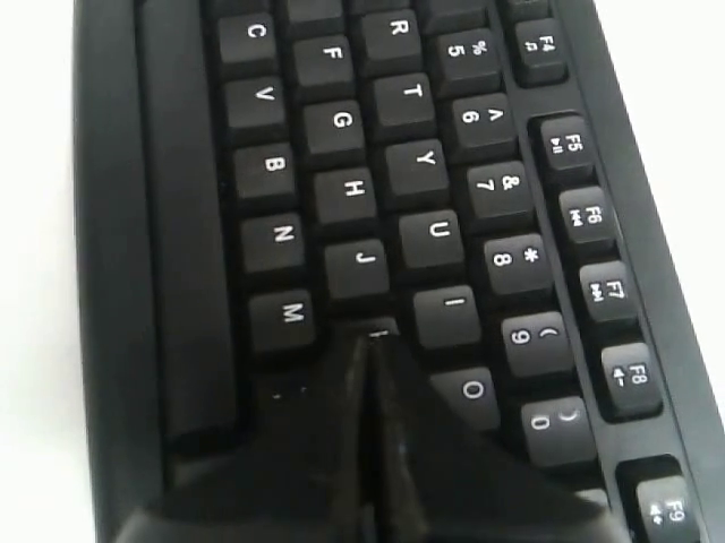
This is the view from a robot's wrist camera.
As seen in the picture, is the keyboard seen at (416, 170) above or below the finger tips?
Above
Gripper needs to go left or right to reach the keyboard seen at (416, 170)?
right
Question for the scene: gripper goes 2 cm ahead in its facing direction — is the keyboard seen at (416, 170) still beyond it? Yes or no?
Yes
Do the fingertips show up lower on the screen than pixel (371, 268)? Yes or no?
Yes
